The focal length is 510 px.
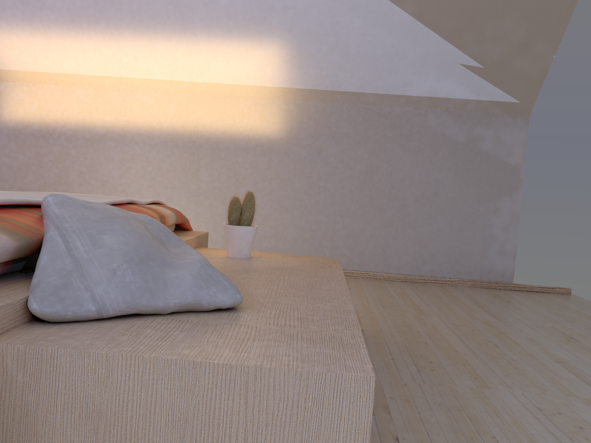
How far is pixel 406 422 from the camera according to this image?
1.36 metres

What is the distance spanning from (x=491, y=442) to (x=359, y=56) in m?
2.66

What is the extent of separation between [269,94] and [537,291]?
7.72ft

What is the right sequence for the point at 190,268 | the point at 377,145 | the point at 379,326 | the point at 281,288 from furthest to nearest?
the point at 377,145 > the point at 379,326 > the point at 281,288 > the point at 190,268

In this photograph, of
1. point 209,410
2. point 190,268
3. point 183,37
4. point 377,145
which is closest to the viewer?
point 209,410

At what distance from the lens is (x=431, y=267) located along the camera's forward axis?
145 inches

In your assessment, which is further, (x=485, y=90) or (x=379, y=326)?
(x=485, y=90)

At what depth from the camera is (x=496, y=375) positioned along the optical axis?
1792 mm

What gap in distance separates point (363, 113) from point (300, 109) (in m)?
0.45

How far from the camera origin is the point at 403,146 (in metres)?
3.64

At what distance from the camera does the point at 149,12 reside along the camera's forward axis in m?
3.27

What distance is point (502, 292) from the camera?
3509 mm

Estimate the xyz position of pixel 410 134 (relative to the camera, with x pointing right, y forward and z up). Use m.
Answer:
(0.82, 3.63, 0.62)

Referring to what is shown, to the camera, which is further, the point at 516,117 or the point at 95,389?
the point at 516,117

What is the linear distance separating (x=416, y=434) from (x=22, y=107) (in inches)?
143

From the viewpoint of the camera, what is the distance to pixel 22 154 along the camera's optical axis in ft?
12.4

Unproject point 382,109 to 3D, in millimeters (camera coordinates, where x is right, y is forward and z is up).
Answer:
(620, 3631, 792)

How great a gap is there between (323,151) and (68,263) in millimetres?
2767

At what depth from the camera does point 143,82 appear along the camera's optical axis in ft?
12.0

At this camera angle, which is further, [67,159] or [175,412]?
[67,159]

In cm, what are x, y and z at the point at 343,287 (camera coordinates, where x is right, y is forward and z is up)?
(15, 158, -20)

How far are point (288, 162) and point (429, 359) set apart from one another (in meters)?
2.08

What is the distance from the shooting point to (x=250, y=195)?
209cm
